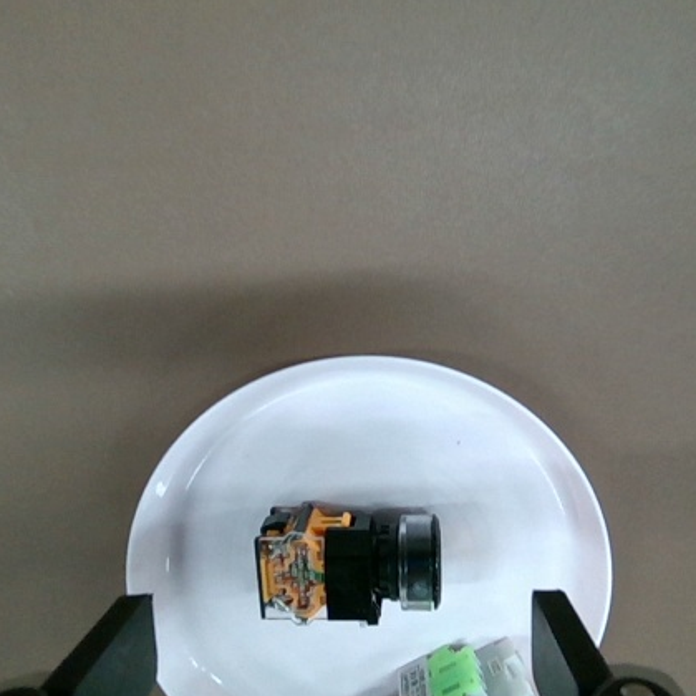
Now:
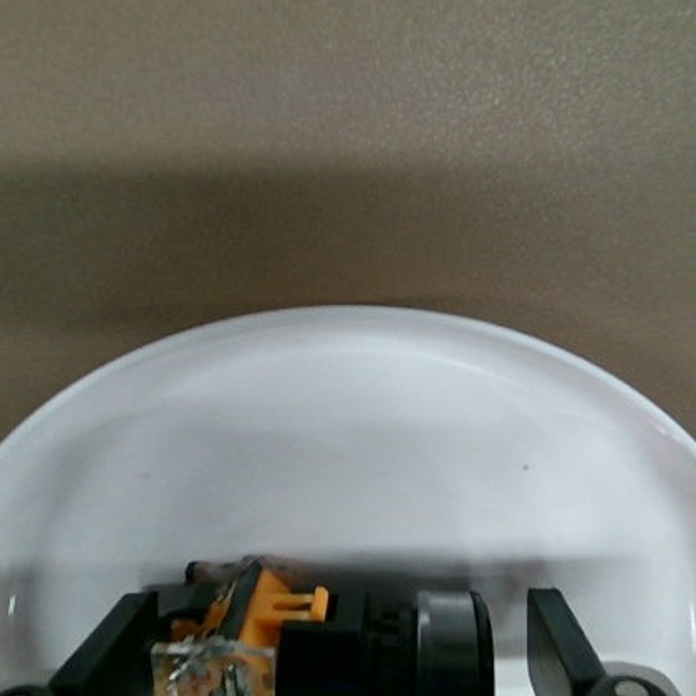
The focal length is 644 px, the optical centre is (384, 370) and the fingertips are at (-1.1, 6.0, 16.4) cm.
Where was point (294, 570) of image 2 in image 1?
[330, 507]
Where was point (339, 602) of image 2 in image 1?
[357, 520]
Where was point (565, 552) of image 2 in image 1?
[483, 490]
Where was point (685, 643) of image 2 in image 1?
[555, 543]
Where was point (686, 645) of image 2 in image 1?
[556, 544]
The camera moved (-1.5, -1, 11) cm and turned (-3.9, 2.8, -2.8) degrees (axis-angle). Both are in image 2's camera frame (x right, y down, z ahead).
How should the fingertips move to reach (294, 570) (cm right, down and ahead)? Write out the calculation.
Same point in image 1: (330, 507)
Lens distortion: small
Corrected for the turn = (330, 507) rotated by (3.9, -2.8, 2.8) degrees = (293, 459)
Shift in y = 459 − 570 = -111 px
Pixels from centre = 459 − 370 = 89 px
Depth = (focal length × move down − pixels from centre × move ahead) ÷ shift = (644 × (-1) − 89 × 11) ÷ (-111) = (-644 − 979) ÷ (-111) = -1623 ÷ (-111) = 14.6 cm
Right of the camera = (x − centre x) × depth ÷ focal length = (294 − 384) × 14.6 ÷ 644 = -2.0 cm
Down from the camera = (y − centre y) × depth ÷ focal length = (570 − 370) × 14.6 ÷ 644 = 4.5 cm
From the fingertips = (right, down, depth) − fingertips = (-2.0, 4.5, 14.6) − (-1.1, 6.0, 16.4) = (-0.9, -1.5, -1.8) cm
Would the fingertips close on that exact spot? maybe
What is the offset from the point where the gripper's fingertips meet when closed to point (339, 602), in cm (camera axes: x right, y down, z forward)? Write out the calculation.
Same point in image 1: (357, 520)
Lens distortion: small
Corrected for the turn = (357, 520) rotated by (3.9, -2.8, 2.8) degrees = (320, 473)
Shift in y = 473 − 602 = -129 px
Pixels from centre = 473 − 370 = 103 px
Depth = (focal length × move down − pixels from centre × move ahead) ÷ shift = (644 × (-1) − 103 × 11) ÷ (-129) = (-644 − 1133) ÷ (-129) = -1777 ÷ (-129) = 13.8 cm
Right of the camera = (x − centre x) × depth ÷ focal length = (339 − 384) × 13.8 ÷ 644 = -1.0 cm
Down from the camera = (y − centre y) × depth ÷ focal length = (602 − 370) × 13.8 ÷ 644 = 5.0 cm
From the fingertips = (right, down, depth) − fingertips = (-1.0, 5.0, 13.8) − (-1.1, 6.0, 16.4) = (0.1, -1.0, -2.6) cm
Would the fingertips close on that exact spot? maybe
